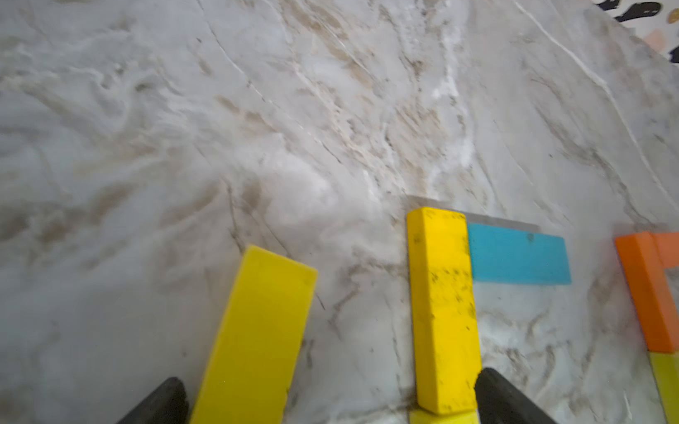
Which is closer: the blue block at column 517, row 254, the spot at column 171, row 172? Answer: The spot at column 171, row 172.
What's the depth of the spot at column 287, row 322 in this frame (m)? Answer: The spot at column 287, row 322 sits about 0.097 m away.
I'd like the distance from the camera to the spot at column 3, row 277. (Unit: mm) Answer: Its depth is about 78 mm.
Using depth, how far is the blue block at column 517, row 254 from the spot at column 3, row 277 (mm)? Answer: Roughly 228 mm in a straight line.
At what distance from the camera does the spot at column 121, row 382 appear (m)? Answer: 0.084 m.
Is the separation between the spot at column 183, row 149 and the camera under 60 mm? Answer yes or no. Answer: No.
